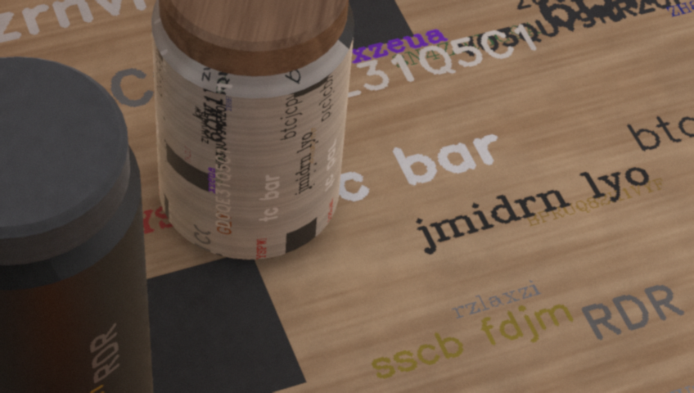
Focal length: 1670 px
In this image, is the spot at (465,340) over 100 centimeters away from the camera? Yes or no?
Answer:
no
how far away is the spot at (434,361) from the camera in this shot
Give it in centimetres. Roughly is fine. Leave out the unit.
Answer:
55
Distance of the spot at (49,259) from the lens, in centimetres? Roughly is fine. Leave out the unit.
Answer:
41
What's farther from the viewpoint: the spot at (123,201) or the spot at (274,133)?
Answer:
spot at (274,133)
